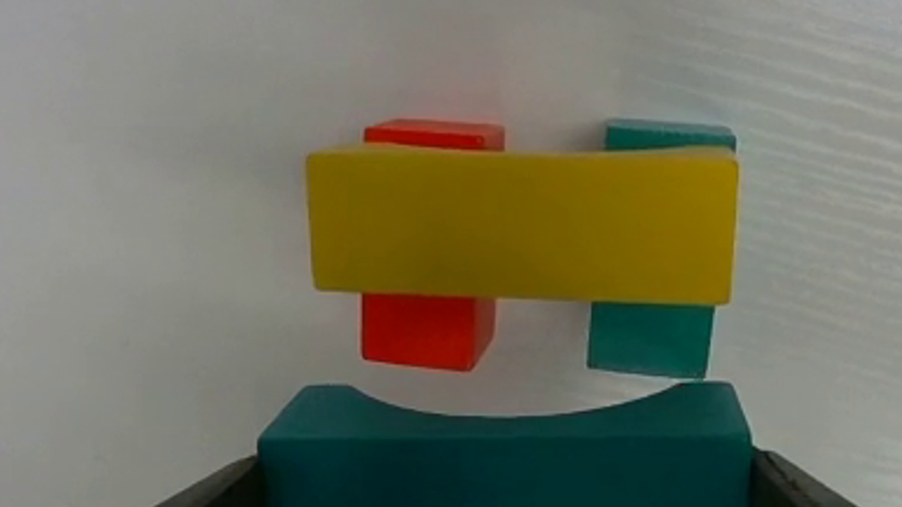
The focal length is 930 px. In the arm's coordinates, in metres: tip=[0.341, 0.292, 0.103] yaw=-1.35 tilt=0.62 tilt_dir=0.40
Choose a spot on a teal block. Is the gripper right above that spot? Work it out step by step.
Teal block: at (632, 489)
Going straight down, the gripper lands at: (507, 476)
Gap right in the picture ~ 0.019 m
Gap up in the picture ~ 0.000 m
Picture right, in the arm's axes = (cos(yaw), sin(yaw)) = (cos(-1.35), sin(-1.35)) = (0.219, -0.976)
Picture up, in the arm's axes = (-sin(yaw), cos(yaw)) = (0.976, 0.219)
Move = gap right * picture right + gap up * picture up = 0.019 * (0.219, -0.976) + 0.000 * (0.976, 0.219) = (0.004, -0.019) m
New position = tip + move = (0.341, 0.292) + (0.004, -0.019) = (0.345, 0.273) m
Distance to move = sqrt(0.004**2 + (-0.019)**2) = 0.019 m
Lined up (within 0.02 m)? 0.019 < 0.02, so yes
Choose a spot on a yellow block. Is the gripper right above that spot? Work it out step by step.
Yellow block: at (625, 227)
Going straight down, the gripper lands at: (507, 476)
Gap right in the picture ~ 0.018 m
Gap up in the picture ~ 0.037 m
Picture right, in the arm's axes = (cos(yaw), sin(yaw)) = (cos(-1.35), sin(-1.35)) = (0.219, -0.976)
Picture up, in the arm's axes = (-sin(yaw), cos(yaw)) = (0.976, 0.219)
Move = gap right * picture right + gap up * picture up = 0.018 * (0.219, -0.976) + 0.037 * (0.976, 0.219) = (0.040, -0.009) m
New position = tip + move = (0.341, 0.292) + (0.040, -0.009) = (0.381, 0.283) m
Distance to move = sqrt(0.040**2 + (-0.009)**2) = 0.041 m
Lined up (within 0.02 m)? 0.041 >= 0.02, so no
